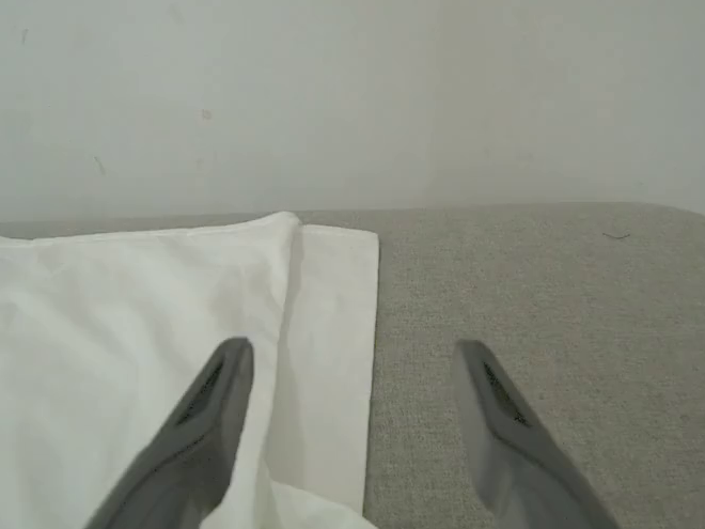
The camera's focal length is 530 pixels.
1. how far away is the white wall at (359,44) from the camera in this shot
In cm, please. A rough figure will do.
47 cm
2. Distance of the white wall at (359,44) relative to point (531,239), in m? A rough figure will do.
0.24 m
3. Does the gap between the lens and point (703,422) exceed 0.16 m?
yes
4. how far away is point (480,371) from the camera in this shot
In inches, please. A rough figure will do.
4 in
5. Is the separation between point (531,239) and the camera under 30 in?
yes
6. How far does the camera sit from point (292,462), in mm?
205 mm
